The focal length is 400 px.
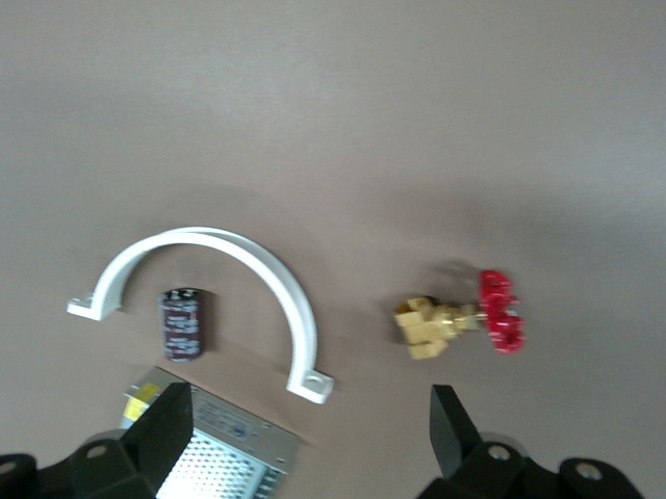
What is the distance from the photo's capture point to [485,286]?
23.7 centimetres

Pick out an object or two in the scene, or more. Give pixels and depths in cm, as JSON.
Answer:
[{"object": "valve", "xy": [458, 325], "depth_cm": 25.2}, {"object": "clamp", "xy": [277, 276], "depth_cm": 26.5}, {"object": "capacitor", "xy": [182, 325], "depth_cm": 28.0}]

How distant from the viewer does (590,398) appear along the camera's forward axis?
0.277 metres

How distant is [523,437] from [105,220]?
0.345 meters

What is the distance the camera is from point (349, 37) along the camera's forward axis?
241mm

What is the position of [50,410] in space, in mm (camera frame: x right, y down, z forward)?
(-250, 137, 350)

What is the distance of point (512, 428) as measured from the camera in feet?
0.956

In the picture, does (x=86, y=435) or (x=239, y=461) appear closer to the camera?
(x=239, y=461)

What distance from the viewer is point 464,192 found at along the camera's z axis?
0.254m

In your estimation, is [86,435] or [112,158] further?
[86,435]

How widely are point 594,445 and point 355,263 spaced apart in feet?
0.709

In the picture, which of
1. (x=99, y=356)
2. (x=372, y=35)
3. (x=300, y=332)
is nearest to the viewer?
(x=372, y=35)

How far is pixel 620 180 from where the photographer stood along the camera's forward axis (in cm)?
23.9

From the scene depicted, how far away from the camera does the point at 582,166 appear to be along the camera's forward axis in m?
0.241

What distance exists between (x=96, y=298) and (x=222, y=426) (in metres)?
0.130

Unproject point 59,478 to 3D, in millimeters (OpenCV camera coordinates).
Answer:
(-70, 57, 101)

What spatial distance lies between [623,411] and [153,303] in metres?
0.347

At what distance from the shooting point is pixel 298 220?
0.274 m
